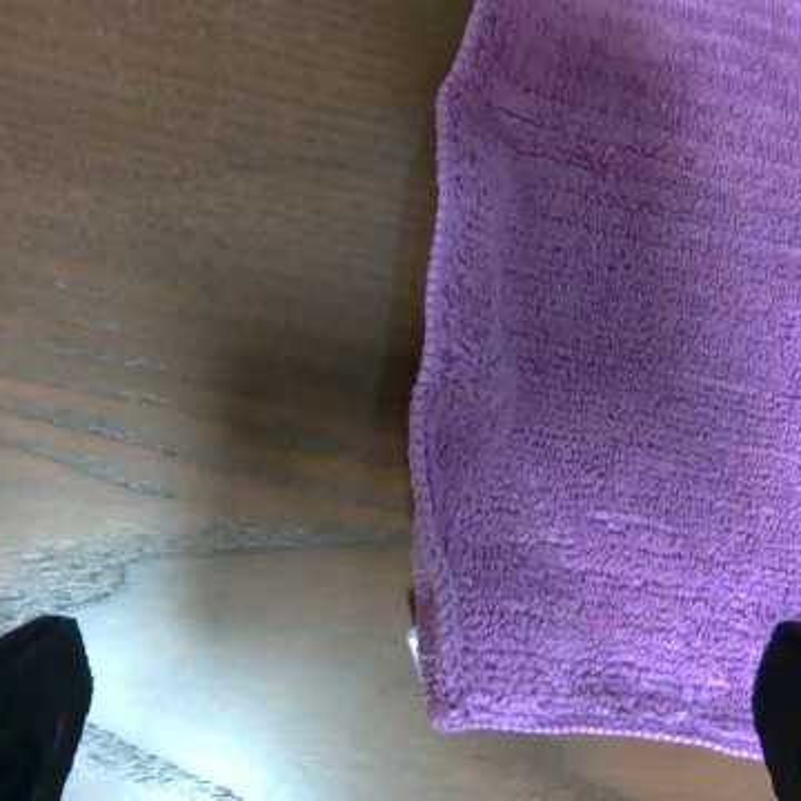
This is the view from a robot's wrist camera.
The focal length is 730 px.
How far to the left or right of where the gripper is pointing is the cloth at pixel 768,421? Right: 9.2cm.
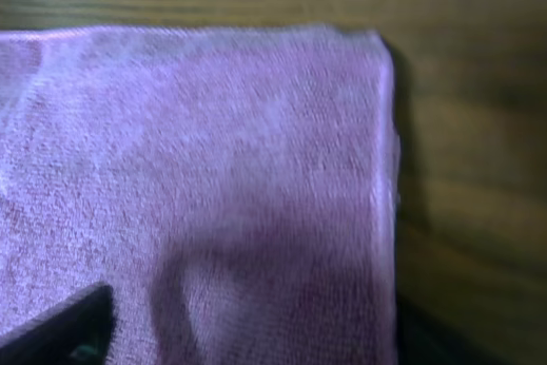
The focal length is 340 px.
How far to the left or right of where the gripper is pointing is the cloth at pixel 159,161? Left: 3.1cm.
